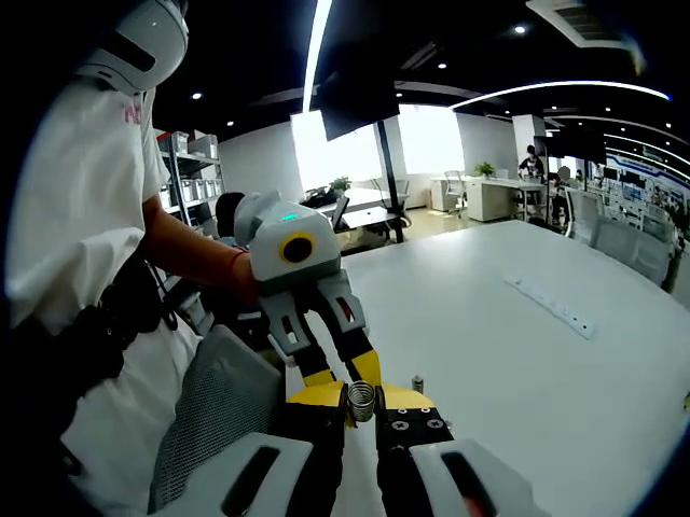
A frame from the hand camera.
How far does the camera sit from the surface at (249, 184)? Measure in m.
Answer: Roughly 3.729 meters
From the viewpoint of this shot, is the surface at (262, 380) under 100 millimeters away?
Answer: No
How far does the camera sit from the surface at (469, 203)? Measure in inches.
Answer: Roughly 141.7 inches
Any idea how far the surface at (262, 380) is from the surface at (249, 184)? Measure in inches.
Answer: Roughly 168.9 inches
